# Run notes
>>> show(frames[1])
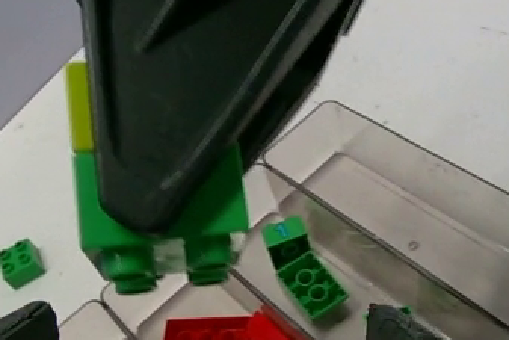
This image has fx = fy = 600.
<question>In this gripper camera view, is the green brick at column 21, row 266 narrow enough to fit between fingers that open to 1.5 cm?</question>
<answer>Nope.</answer>
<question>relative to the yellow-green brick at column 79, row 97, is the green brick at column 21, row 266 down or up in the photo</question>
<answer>down</answer>
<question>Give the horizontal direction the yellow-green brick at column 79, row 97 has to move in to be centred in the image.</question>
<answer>right</answer>
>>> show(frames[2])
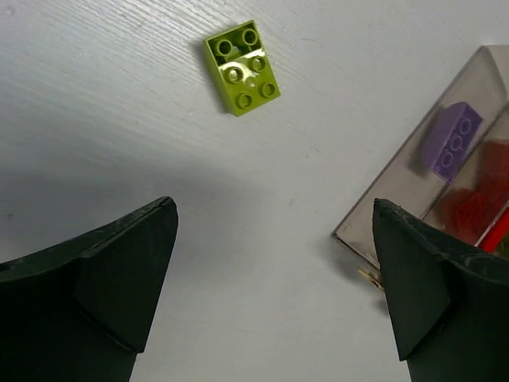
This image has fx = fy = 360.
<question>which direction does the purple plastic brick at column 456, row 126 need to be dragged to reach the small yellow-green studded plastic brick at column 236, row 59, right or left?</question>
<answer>left</answer>
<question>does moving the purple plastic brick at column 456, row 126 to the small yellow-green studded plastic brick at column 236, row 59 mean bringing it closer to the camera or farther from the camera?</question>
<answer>closer</answer>
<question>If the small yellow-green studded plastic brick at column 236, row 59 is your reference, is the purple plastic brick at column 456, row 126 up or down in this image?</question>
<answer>down</answer>
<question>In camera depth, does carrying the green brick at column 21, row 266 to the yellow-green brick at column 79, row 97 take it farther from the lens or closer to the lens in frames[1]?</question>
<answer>closer</answer>
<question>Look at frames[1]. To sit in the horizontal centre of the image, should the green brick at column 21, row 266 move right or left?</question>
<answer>right</answer>
